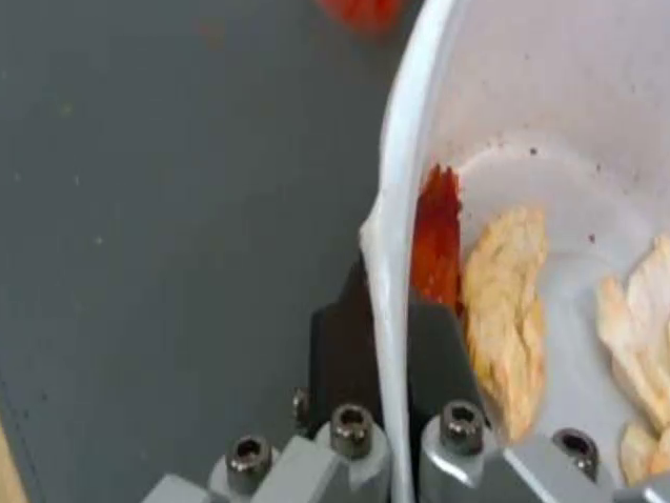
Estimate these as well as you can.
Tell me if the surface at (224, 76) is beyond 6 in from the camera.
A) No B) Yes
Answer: B
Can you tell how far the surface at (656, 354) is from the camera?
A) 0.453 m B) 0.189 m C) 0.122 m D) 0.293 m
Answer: B
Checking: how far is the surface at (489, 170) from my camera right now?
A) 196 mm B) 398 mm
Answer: A
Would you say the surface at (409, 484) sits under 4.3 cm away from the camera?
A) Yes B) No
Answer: B
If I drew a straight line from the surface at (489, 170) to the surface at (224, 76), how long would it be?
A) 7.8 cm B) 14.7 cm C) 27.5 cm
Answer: B
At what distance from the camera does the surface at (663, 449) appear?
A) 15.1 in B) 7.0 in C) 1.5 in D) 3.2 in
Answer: B
